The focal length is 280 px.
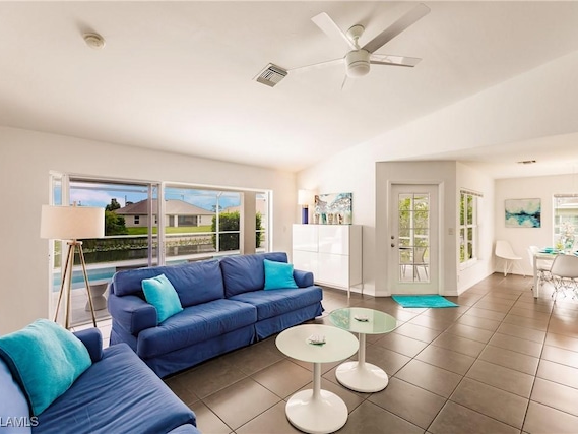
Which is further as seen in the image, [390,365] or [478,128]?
[478,128]

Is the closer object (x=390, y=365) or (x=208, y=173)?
(x=390, y=365)

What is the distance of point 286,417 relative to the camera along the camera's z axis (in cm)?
196

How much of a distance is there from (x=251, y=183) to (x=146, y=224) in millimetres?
2074

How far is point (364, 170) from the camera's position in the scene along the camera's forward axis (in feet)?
16.9

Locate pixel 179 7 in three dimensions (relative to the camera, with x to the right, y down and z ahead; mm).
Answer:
(-738, -1412, 1878)

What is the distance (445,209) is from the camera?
483 cm

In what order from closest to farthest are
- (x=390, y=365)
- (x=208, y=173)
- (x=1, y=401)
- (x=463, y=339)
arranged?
(x=1, y=401), (x=390, y=365), (x=463, y=339), (x=208, y=173)

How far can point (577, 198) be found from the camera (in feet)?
18.5

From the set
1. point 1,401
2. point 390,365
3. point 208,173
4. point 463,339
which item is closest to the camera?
point 1,401

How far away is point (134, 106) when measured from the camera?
9.69 ft

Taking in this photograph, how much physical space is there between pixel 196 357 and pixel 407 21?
3.17m

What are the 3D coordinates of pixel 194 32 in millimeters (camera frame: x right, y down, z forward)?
(-712, -1398, 2103)

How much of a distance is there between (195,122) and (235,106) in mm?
600

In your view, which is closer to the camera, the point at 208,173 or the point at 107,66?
the point at 107,66

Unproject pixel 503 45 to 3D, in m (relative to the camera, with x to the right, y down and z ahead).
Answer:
(2.12, -1.70, 2.70)

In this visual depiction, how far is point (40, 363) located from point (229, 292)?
2056mm

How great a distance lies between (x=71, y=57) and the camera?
2.17 m

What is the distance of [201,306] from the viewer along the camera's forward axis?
3062 mm

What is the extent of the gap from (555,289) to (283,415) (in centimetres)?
570

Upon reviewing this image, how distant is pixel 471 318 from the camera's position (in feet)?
12.4

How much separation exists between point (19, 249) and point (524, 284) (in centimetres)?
828

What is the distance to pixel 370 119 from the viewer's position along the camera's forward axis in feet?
13.6
